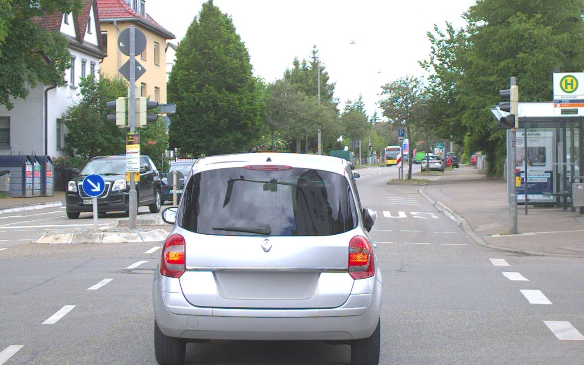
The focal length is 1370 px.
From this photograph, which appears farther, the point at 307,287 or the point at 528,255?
the point at 528,255

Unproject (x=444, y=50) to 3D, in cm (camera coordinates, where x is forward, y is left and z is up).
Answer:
(7535, -838, 720)

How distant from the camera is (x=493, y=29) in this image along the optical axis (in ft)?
252

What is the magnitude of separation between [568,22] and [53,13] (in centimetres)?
2703

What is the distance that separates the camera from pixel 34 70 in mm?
52223

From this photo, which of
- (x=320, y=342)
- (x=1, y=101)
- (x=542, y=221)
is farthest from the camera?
(x=1, y=101)

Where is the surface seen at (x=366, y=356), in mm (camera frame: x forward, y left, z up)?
(9545, -517, -1201)

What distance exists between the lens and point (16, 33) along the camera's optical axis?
48556 millimetres

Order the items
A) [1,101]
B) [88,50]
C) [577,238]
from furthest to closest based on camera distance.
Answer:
[88,50]
[1,101]
[577,238]

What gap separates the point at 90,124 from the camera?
6362 centimetres

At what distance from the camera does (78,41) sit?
58309mm

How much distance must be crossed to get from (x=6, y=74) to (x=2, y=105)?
1049 centimetres

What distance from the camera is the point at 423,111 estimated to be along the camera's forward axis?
7176cm

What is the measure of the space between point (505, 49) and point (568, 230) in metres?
40.2

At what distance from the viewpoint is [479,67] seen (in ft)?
237

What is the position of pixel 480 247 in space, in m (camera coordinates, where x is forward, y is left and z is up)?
(26.36, -3.62, -1.23)

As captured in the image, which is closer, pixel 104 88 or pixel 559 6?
pixel 104 88

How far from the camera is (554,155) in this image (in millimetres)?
37664

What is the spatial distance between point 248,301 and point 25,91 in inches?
1731

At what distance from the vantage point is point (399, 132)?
73.0 m

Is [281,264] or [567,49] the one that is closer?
[281,264]

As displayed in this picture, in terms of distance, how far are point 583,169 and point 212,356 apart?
26044 millimetres

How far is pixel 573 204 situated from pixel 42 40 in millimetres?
23863
